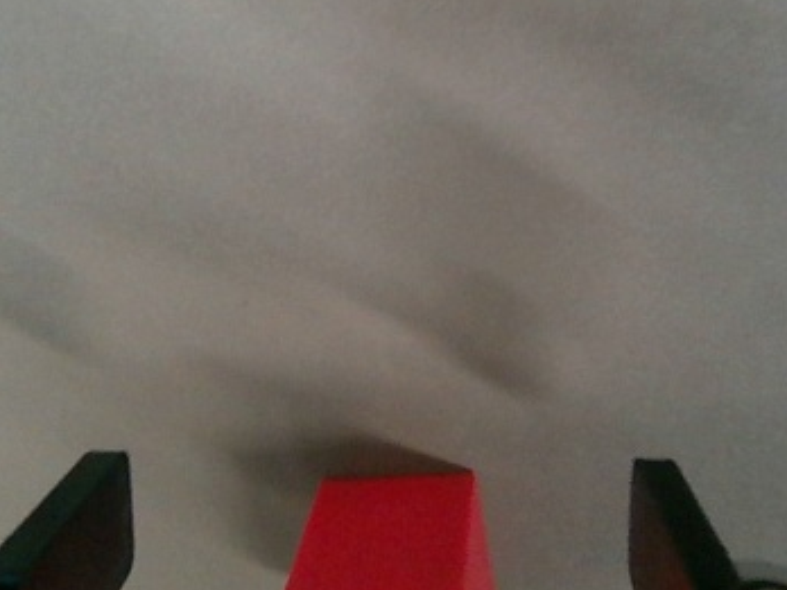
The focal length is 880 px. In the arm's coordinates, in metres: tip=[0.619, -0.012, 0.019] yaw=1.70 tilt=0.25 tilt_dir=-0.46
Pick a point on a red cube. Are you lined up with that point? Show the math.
Red cube: pixel (392, 586)
Spot straight below the gripper: (381, 514)
Offset right in the picture ~ 0.005 m
Offset up in the picture ~ -0.002 m
Picture right, in the arm's axes = (cos(yaw), sin(yaw)) = (cos(1.70), sin(1.70)) = (-0.129, 0.992)
Picture up, in the arm's axes = (-sin(yaw), cos(yaw)) = (-0.992, -0.129)
Move = offset right * picture right + offset up * picture up = 0.005 * (-0.129, 0.992) + (-0.002) * (-0.992, -0.129) = (0.001, 0.005) m
Target = tip + move = (0.619, -0.012) + (0.001, 0.005) = (0.620, -0.007) m
Length of the move = sqrt(0.001**2 + 0.005**2) = 0.005 m
Lined up (within 0.02 m)? 0.005 < 0.02, so yes
